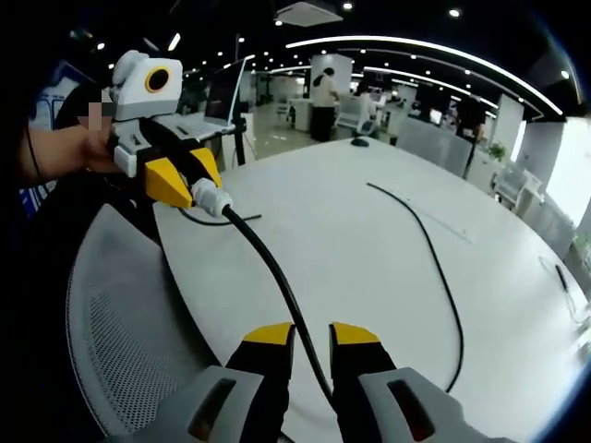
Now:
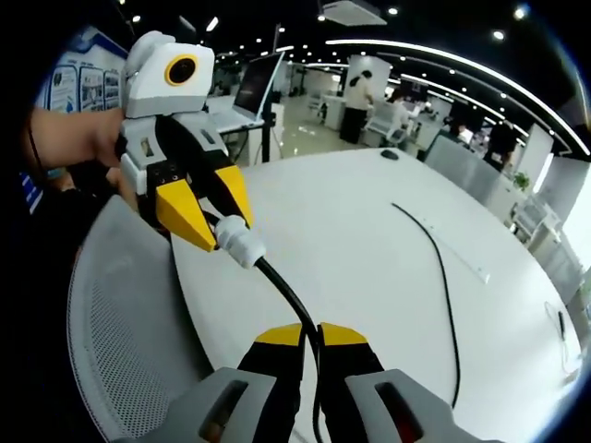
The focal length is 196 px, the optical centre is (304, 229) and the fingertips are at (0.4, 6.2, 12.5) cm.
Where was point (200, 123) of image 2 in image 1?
[176, 121]
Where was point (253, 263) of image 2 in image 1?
[222, 209]
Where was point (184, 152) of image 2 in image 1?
[164, 141]
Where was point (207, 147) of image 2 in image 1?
[182, 137]
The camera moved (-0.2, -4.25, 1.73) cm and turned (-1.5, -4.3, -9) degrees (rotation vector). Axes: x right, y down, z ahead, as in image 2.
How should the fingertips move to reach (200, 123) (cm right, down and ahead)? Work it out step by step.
In image 1: (176, 121)
Lens distortion: too large to triangulate
Depth by eye ≈ 14.0 cm
Right of the camera ≈ -9.4 cm
Down from the camera ≈ -9.7 cm
From the fingertips = (right, down, depth) - fingertips = (-9.4, -9.7, 14.0) - (0.4, 6.2, 12.5) = (-9.8, -15.9, 1.5) cm
If I closed now, would that point be between the fingertips? no
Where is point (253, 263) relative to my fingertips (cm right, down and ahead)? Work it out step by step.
In image 1: (222, 209)
Lens distortion: small
With the camera's turn undone = (222, 209) rotated by (1.5, 4.3, 9) degrees = (243, 193)
Disparity in y = 193 - 263 = -70 px
Pixels from centre = 193 - 229 = -36 px
Depth = (focal length × move down - pixels from centre × move ahead) / disparity = (196 × (-4.25) - (-36) × 1.73) / (-70) = (-833 - (-62.28)) / (-70) = -770.72 / (-70) = 11.0 cm
Right of the camera ≈ -3.0 cm
Down from the camera ≈ 2.0 cm
From the fingertips = (right, down, depth) - fingertips = (-3.0, 2.0, 11.0) - (0.4, 6.2, 12.5) = (-3.4, -4.2, -1.5) cm
If I closed now, would that point be between the fingertips? no
